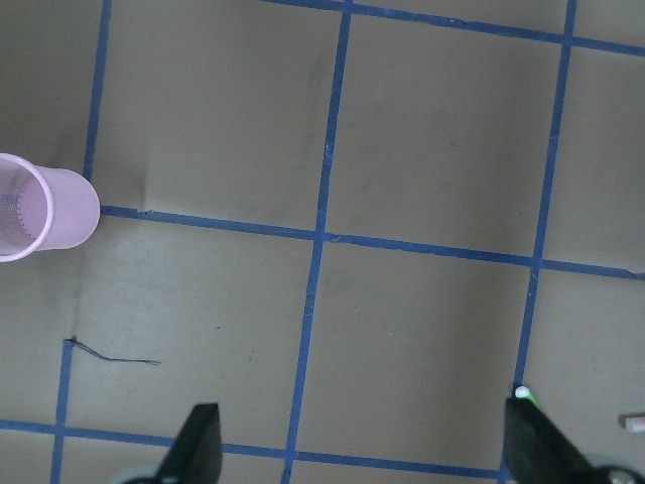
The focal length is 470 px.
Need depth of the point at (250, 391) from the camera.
50.1 centimeters.
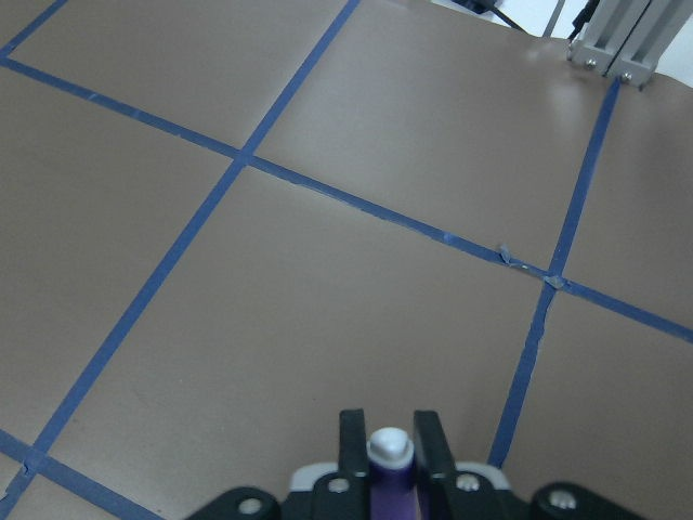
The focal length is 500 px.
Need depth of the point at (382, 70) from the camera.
43.2 centimeters.
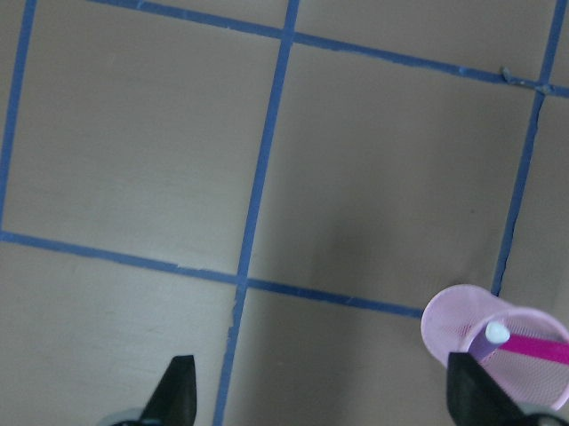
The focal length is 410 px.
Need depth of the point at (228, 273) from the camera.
40.0 centimeters.
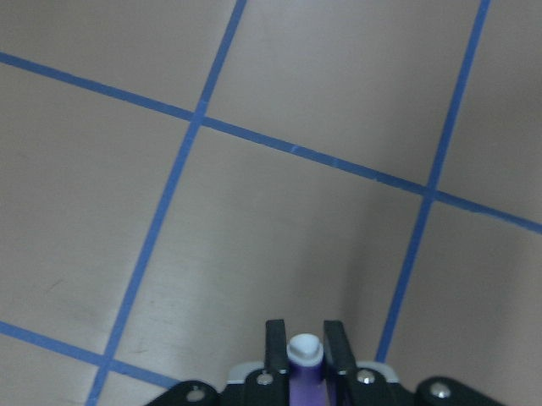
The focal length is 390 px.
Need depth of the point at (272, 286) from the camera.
37.1 centimeters.
